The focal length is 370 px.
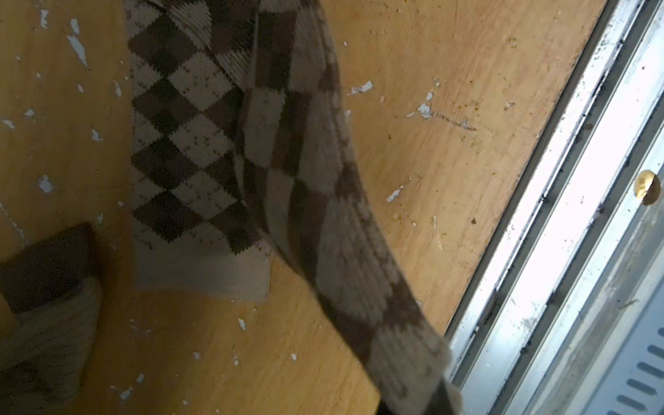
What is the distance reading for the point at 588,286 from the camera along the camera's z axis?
0.603ft

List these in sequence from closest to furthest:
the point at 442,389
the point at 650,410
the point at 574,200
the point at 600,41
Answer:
the point at 442,389 < the point at 600,41 < the point at 574,200 < the point at 650,410

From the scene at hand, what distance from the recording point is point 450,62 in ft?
0.554

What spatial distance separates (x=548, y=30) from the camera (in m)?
0.156

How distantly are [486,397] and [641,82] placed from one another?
183mm

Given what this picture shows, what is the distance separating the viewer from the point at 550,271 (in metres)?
0.187

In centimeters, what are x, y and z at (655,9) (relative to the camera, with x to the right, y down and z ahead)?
(15.1, -8.7, 14.2)

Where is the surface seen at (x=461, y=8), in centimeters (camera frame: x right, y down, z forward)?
(6.2, -8.9, 16.1)

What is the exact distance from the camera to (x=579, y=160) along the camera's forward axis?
0.551 feet

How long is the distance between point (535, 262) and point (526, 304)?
0.024 meters

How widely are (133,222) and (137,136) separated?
0.045 meters

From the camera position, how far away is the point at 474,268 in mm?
198

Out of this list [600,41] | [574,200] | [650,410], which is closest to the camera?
[600,41]

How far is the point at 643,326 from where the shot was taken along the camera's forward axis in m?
0.183

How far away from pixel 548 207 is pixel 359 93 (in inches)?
4.45

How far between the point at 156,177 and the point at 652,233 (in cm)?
26.1

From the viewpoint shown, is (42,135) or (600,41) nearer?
(600,41)

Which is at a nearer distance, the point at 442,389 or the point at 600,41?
the point at 442,389

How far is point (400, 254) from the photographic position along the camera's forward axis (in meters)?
0.203

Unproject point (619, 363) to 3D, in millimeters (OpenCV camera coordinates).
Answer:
(164, 84, 192)

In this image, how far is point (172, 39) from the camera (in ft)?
0.615

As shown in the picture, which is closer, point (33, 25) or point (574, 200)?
point (574, 200)

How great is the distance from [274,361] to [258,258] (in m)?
0.062
